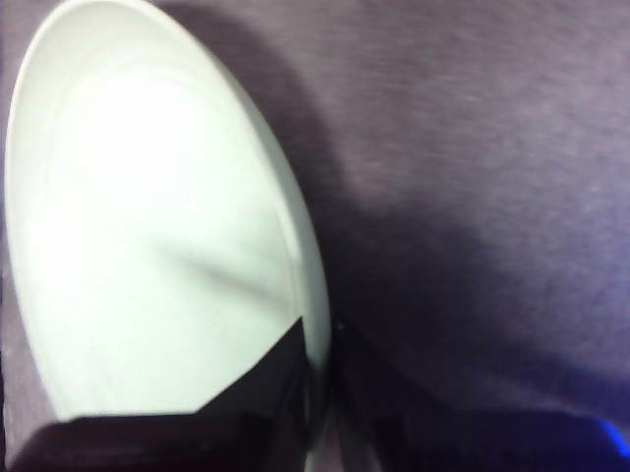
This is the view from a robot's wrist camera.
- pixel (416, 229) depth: 12.7 centimeters
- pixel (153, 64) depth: 16.6 centimeters
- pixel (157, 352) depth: 19.6 centimeters
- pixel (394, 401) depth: 8.2 centimeters
